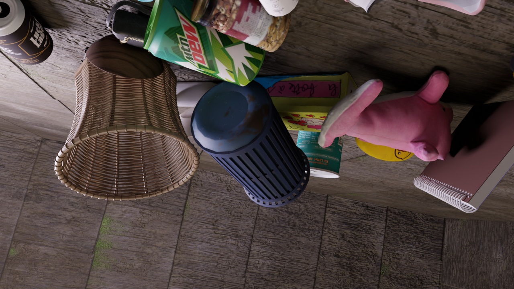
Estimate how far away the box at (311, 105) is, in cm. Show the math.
Edges: (254, 80), (351, 76)
Actual size ≈ 18.2 cm
Size in pixels = √((351 - 254)² + (80 - 76)²) = 97 px
Focal length ≈ 370 px
Distance from the camera = focal length × actual size / size in pixels = 370 × 18.2 / 97 = 69.4 cm
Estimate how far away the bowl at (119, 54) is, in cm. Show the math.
Edges: (91, 44), (158, 76)
Actual size ≈ 11.8 cm
Size in pixels = √((158 - 91)² + (76 - 44)²) = 74 px
Distance from the camera = focal length × actual size / size in pixels = 370 × 11.8 / 74 = 59.0 cm
